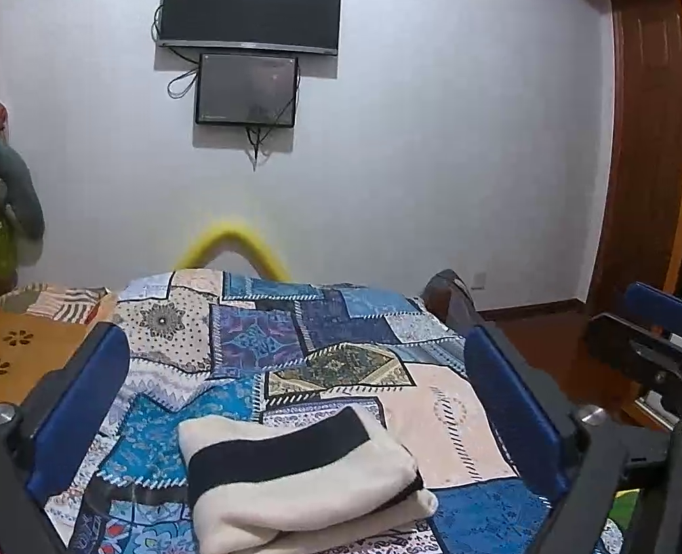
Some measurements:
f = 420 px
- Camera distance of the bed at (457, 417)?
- 0.58 metres from the camera.
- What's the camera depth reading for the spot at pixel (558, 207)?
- Estimated at 2.17 metres.
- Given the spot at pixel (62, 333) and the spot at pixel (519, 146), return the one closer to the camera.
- The spot at pixel (62, 333) sits closer.
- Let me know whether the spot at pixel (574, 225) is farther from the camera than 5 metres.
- nope
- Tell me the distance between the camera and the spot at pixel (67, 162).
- That's 1.43 metres.
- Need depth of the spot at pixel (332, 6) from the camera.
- 1.45 metres.
